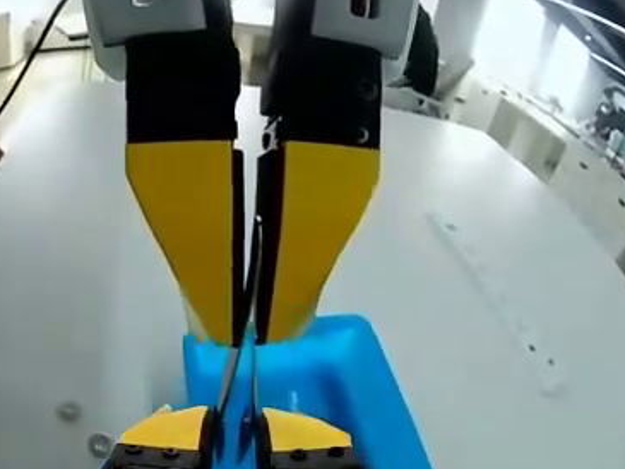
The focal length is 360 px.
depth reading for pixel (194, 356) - 179 millimeters
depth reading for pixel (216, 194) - 67 millimeters
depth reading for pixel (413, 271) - 380 millimeters
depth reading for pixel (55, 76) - 2527 millimeters
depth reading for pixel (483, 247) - 469 millimeters
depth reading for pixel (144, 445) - 69 millimeters
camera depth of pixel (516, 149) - 2772 millimeters
